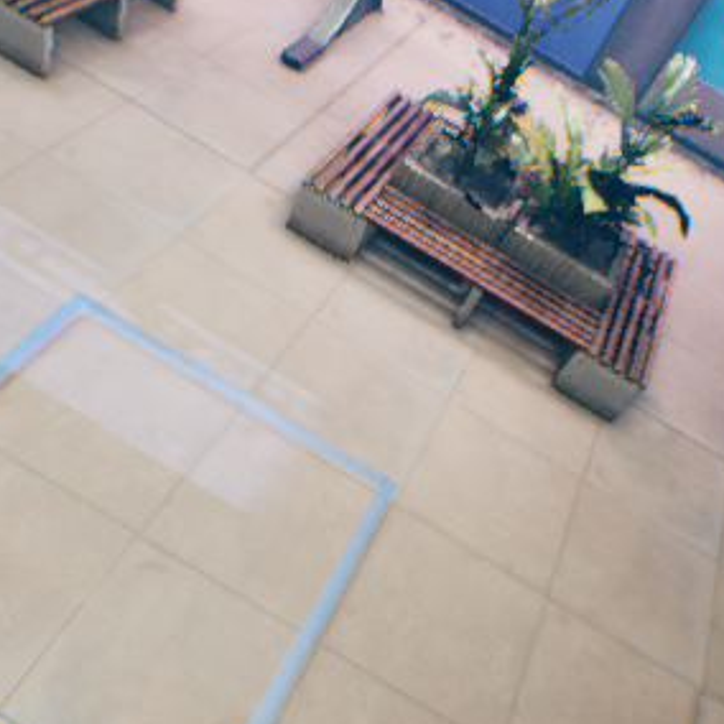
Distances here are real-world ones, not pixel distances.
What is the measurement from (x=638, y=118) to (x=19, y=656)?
1238 cm

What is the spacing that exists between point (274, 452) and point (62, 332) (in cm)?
198

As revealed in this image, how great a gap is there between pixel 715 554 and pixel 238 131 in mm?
6765

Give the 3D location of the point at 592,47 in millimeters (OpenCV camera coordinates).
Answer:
(3503, -4679, 13304)

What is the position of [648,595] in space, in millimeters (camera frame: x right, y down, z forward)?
(2540, 2097, 7066)

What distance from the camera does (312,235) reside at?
8.62 m

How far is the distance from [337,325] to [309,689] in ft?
12.1

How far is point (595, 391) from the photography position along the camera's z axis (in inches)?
328

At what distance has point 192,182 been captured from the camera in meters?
8.66

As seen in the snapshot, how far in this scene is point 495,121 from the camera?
8.49 m

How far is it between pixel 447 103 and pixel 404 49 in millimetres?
4707

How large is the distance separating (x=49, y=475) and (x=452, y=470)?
134 inches

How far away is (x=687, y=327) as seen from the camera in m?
10.3

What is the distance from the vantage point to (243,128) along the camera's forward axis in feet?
31.7

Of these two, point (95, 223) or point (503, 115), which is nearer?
point (95, 223)

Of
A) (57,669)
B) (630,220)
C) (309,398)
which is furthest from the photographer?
(630,220)

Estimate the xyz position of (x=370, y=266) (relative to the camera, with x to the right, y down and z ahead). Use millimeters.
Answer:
(85, -944, 8806)

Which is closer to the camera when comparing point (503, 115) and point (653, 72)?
point (503, 115)

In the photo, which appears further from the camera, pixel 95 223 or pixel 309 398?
pixel 95 223

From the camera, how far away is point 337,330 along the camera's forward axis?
794cm

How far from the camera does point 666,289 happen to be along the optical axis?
31.1ft

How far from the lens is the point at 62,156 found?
8.18 meters

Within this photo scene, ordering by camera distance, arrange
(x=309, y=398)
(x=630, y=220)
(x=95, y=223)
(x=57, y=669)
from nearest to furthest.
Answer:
1. (x=57, y=669)
2. (x=309, y=398)
3. (x=95, y=223)
4. (x=630, y=220)
